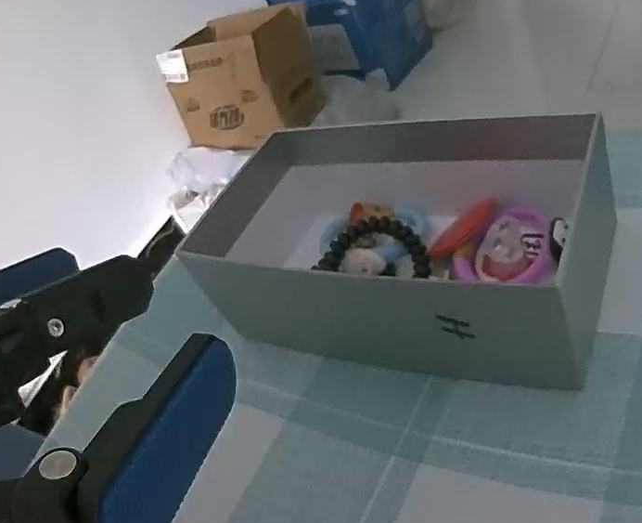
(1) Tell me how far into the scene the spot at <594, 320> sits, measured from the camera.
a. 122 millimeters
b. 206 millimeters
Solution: b
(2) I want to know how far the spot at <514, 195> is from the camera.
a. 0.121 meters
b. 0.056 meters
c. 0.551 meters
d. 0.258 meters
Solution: d
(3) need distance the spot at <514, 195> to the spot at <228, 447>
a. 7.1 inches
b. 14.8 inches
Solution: a
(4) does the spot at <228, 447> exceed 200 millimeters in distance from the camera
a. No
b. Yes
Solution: b
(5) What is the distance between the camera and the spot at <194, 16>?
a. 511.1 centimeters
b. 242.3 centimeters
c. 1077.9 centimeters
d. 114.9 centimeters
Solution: d
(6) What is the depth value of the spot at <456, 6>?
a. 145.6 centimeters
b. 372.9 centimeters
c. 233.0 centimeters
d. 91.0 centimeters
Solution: a
